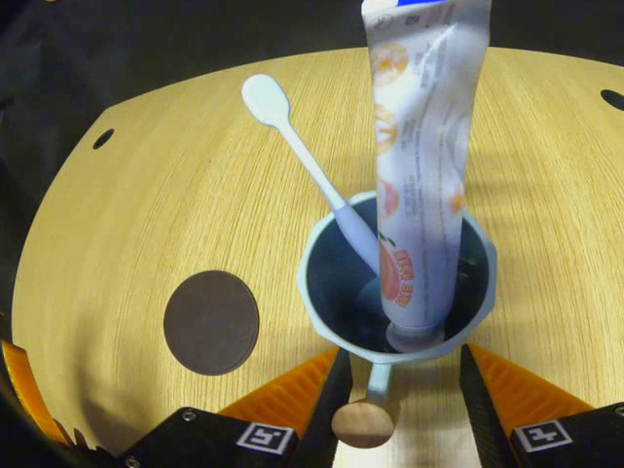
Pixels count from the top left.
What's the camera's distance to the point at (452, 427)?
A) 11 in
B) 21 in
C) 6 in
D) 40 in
C
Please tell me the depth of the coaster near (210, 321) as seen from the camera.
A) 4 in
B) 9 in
B
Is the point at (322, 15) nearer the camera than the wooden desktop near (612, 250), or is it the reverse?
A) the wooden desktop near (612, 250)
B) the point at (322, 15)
A
